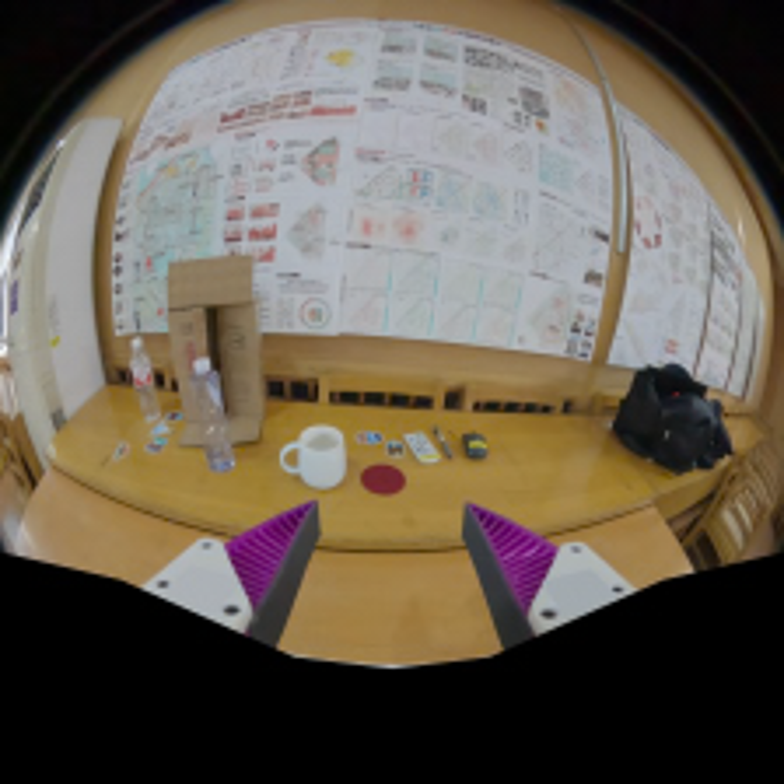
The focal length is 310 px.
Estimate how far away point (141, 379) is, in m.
0.578
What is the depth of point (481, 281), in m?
0.765
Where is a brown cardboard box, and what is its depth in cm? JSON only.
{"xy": [211, 299], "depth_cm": 56.0}
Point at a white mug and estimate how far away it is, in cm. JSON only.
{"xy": [320, 470], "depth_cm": 52.2}
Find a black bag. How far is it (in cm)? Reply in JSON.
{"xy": [652, 414], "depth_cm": 64.3}
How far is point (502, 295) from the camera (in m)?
0.784
